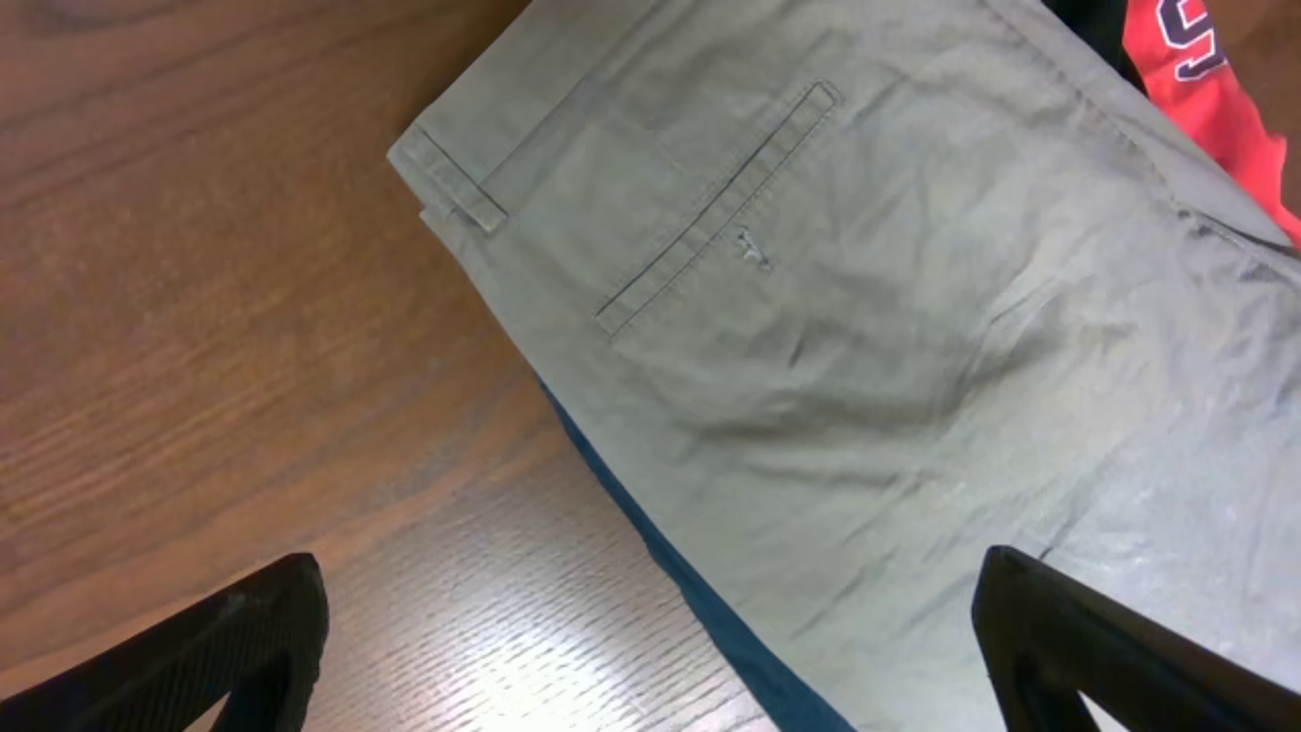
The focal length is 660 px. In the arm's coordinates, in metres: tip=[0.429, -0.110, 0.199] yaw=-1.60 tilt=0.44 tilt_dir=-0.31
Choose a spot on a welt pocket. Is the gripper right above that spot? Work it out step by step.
Welt pocket: at (816, 104)
Where the gripper would land: (588, 443)
Error right in the picture ≈ 0.092 m
Error up in the picture ≈ 0.142 m
Picture right, in the arm's axes = (cos(yaw), sin(yaw)) = (cos(-1.60), sin(-1.60)) = (-0.029, -1.000)
Picture up, in the arm's axes = (-sin(yaw), cos(yaw)) = (1.000, -0.029)
Move = error right × picture right + error up × picture up = 0.092 × (-0.029, -1.000) + 0.142 × (1.000, -0.029) = (0.139, -0.096) m
New position = tip + move = (0.429, -0.110) + (0.139, -0.096) = (0.568, -0.206) m
Distance to move = √(0.139² + (-0.096)²) = 0.169 m
Lined up (within 0.02 m)? 0.169 ≥ 0.02, so no
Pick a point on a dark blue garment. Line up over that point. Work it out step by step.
Dark blue garment: at (787, 700)
Where the gripper would land: (588, 443)
Error right in the picture ≈ 0.096 m
Error up in the picture ≈ -0.124 m
Picture right, in the arm's axes = (cos(yaw), sin(yaw)) = (cos(-1.60), sin(-1.60)) = (-0.029, -1.000)
Picture up, in the arm's axes = (-sin(yaw), cos(yaw)) = (1.000, -0.029)
Move = error right × picture right + error up × picture up = 0.096 × (-0.029, -1.000) + (-0.124) × (1.000, -0.029) = (-0.127, -0.092) m
New position = tip + move = (0.429, -0.110) + (-0.127, -0.092) = (0.302, -0.202) m
Distance to move = √((-0.127)² + (-0.092)²) = 0.157 m
Lined up to begin with (within 0.02 m)? 0.157 ≥ 0.02, so no
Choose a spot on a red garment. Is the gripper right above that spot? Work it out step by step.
Red garment: at (1194, 90)
Where the gripper would land: (588, 443)
Error right in the picture ≈ 0.295 m
Error up in the picture ≈ 0.171 m
Picture right, in the arm's axes = (cos(yaw), sin(yaw)) = (cos(-1.60), sin(-1.60)) = (-0.029, -1.000)
Picture up, in the arm's axes = (-sin(yaw), cos(yaw)) = (1.000, -0.029)
Move = error right × picture right + error up × picture up = 0.295 × (-0.029, -1.000) + 0.171 × (1.000, -0.029) = (0.162, -0.300) m
New position = tip + move = (0.429, -0.110) + (0.162, -0.300) = (0.591, -0.410) m
Distance to move = √(0.162² + (-0.300)²) = 0.341 m
Lined up (within 0.02 m)? 0.341 ≥ 0.02, so no
